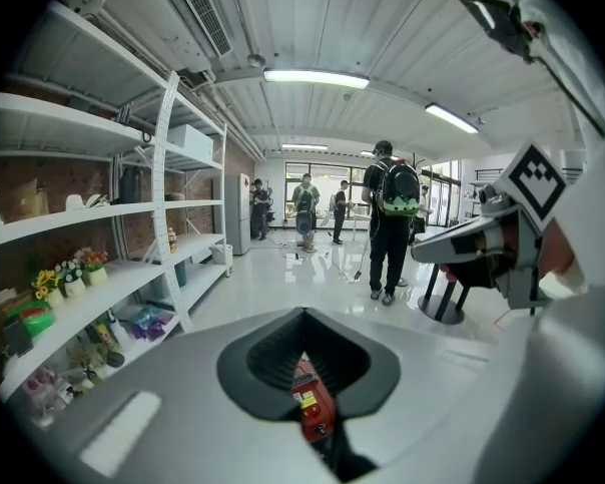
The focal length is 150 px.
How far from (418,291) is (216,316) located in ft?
7.62

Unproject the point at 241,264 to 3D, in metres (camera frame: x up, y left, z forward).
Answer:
(-0.364, 0.993, 2.391)

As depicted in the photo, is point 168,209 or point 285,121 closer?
point 168,209

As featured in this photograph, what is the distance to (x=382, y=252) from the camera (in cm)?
142.0

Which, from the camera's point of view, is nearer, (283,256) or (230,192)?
(230,192)

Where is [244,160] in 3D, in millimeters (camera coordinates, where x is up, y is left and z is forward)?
(2340, 1674, 3928)

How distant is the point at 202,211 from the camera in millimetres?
2220

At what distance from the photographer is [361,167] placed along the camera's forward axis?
4.88m

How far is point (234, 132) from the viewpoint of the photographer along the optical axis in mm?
2550

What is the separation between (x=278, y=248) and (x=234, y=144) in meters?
2.74

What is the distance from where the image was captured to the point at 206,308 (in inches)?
50.58

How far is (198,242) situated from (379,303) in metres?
2.01

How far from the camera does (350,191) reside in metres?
5.10

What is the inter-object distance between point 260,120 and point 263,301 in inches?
141.30

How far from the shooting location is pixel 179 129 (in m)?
0.89

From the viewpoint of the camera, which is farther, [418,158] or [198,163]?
[418,158]

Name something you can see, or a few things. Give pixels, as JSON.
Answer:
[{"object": "vacuum", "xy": [313, 403]}]

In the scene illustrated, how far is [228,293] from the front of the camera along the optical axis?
157.6 cm
